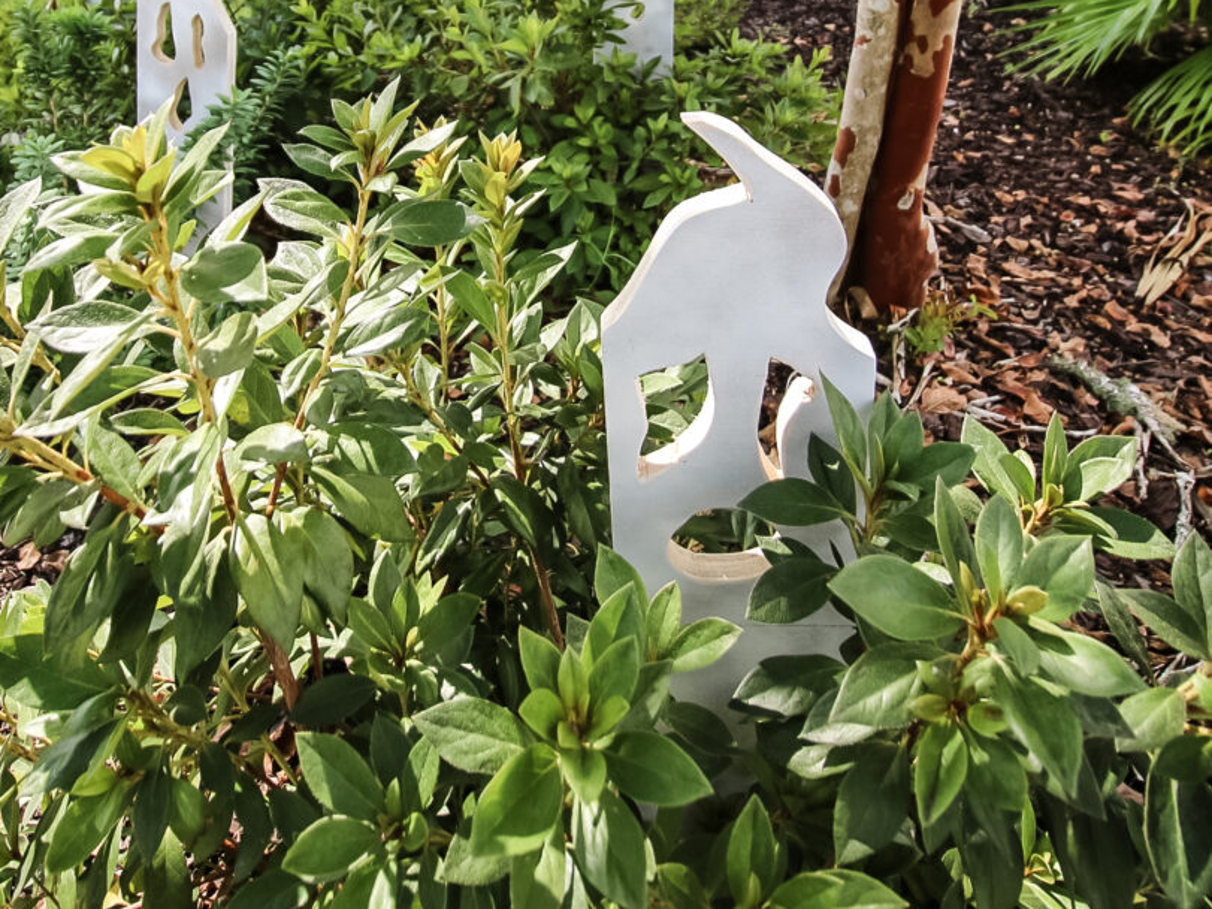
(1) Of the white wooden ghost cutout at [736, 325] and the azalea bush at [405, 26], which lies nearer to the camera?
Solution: The white wooden ghost cutout
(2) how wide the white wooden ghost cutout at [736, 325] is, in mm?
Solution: 131 mm
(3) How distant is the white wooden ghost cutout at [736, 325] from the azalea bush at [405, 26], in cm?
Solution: 93 cm
